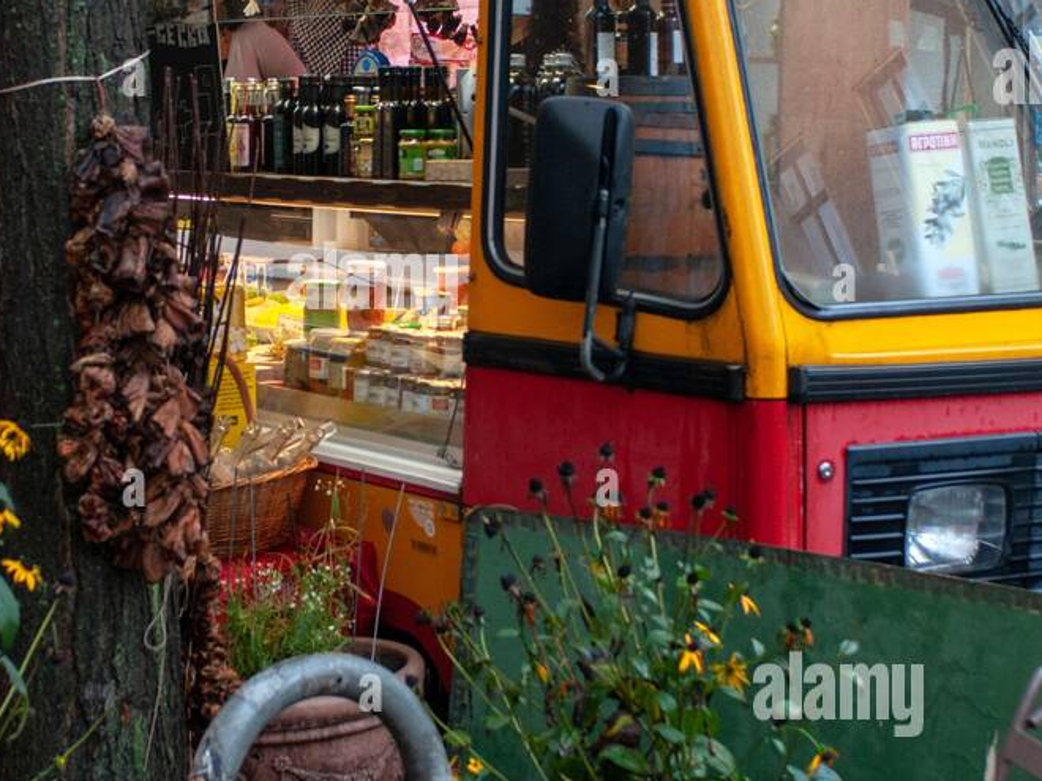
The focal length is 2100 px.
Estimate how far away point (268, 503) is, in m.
5.83
